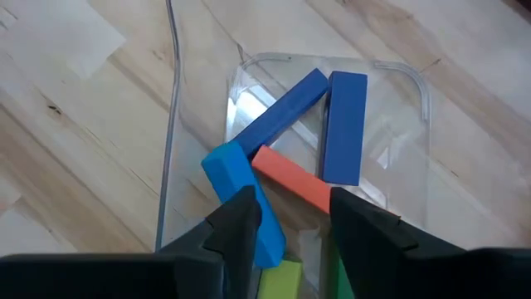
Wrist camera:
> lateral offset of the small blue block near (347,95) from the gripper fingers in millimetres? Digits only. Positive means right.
40
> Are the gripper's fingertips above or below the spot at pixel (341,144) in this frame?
below
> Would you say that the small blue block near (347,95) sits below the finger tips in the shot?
no
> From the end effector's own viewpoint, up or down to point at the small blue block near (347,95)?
up
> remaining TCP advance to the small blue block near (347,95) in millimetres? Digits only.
83
